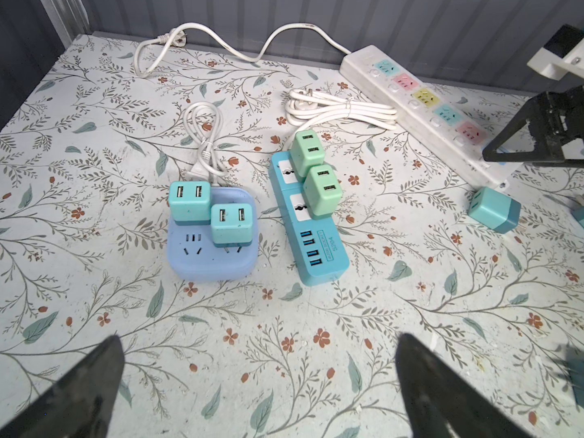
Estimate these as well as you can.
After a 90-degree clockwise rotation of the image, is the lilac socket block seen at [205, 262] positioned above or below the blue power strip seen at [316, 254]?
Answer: above
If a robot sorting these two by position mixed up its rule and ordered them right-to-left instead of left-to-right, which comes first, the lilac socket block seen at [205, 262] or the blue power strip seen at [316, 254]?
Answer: the blue power strip
